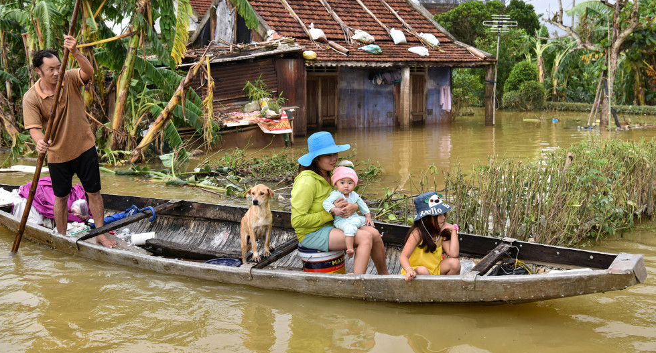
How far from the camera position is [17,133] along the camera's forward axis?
10396 millimetres

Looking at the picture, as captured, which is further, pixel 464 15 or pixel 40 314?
pixel 464 15

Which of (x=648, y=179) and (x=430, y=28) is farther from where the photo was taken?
(x=430, y=28)

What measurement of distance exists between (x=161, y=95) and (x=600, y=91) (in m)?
12.9

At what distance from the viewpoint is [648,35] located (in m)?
16.4

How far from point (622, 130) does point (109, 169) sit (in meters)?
13.8

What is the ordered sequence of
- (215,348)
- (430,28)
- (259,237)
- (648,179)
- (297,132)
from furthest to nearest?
(430,28)
(297,132)
(648,179)
(259,237)
(215,348)

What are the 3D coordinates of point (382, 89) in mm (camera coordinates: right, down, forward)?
(1791, -2873, 18393)

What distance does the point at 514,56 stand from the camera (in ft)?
85.7

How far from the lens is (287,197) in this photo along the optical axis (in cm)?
808

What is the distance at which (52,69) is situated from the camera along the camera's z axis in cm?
491

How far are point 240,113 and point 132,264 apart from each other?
29.6 ft

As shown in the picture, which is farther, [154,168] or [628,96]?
[628,96]

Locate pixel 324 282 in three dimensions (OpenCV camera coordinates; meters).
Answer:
(-0.02, 0.76, 3.98)

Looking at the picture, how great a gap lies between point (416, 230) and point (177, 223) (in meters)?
3.06

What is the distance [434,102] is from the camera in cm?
1941

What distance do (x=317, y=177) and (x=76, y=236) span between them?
2.52 metres

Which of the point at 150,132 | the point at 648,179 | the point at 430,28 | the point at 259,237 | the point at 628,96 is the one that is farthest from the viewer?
the point at 628,96

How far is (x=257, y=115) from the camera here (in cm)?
1344

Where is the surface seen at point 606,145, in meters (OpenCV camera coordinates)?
(3.21, -0.36, 6.42)

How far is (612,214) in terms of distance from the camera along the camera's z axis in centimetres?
579

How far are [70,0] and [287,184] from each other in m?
4.96

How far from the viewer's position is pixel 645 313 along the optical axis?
3936 mm
